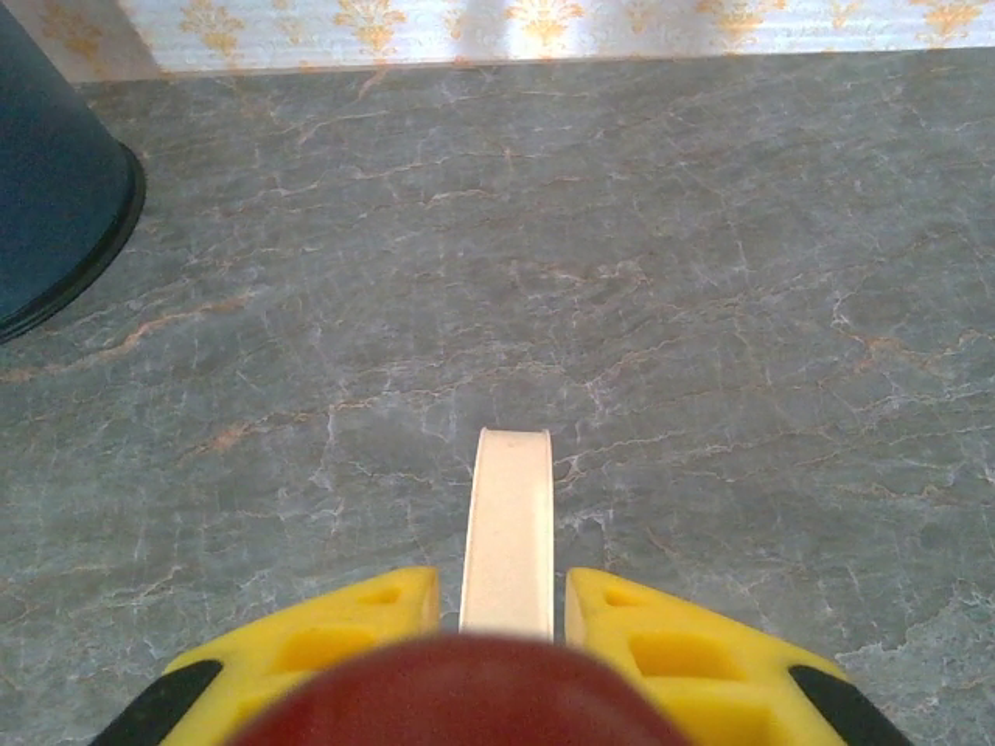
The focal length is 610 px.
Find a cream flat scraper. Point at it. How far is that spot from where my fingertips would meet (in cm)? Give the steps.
Where the fingertips would meet: at (506, 596), depth ≈ 9.3 cm
Cream flat scraper: at (510, 513), depth ≈ 17.5 cm
Ahead = object depth − fingertip depth = 17.5 − 9.3 = 8.2 cm
Right of the fingertips ≈ 0.2 cm
Down from the fingertips ≈ 0.7 cm
Total distance = √(ahead² + right² + down²) = √(8.2² + 0.2² + 0.7²) = 8.2 cm
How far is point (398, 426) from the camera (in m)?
0.33
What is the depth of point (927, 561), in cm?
26.6
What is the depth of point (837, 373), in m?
0.32
